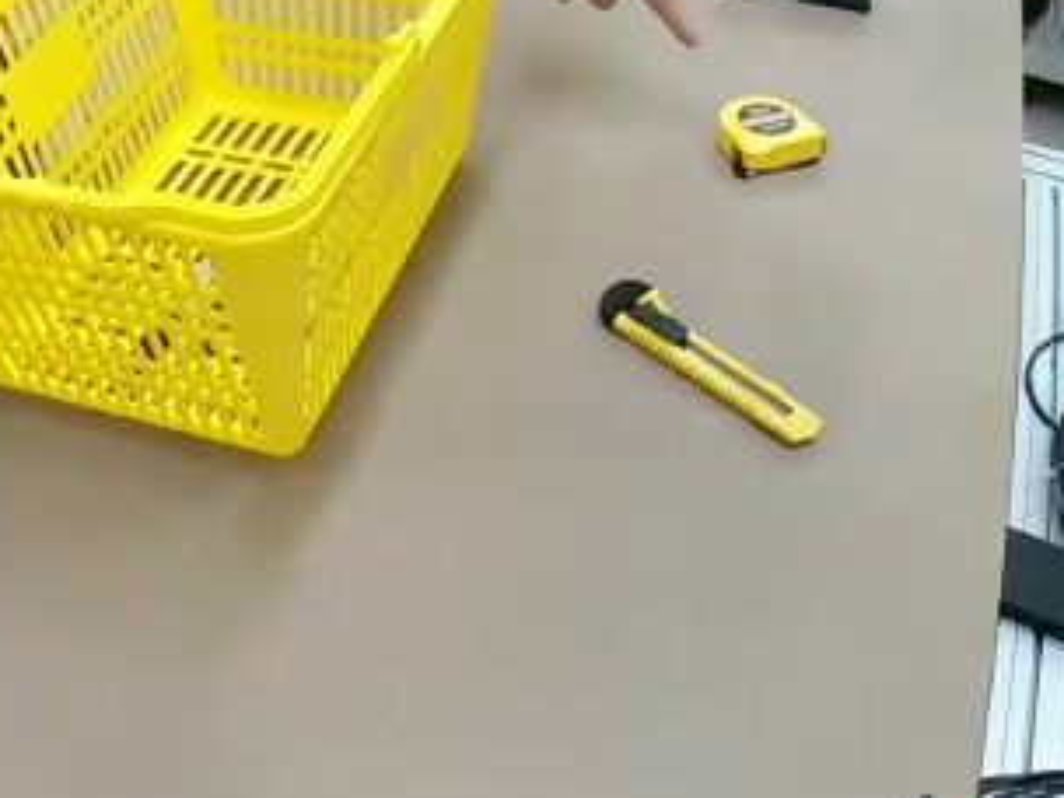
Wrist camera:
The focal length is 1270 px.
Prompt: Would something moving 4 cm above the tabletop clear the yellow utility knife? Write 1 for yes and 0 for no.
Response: 1

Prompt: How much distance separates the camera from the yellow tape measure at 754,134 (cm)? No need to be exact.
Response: Somewhere near 78 cm.

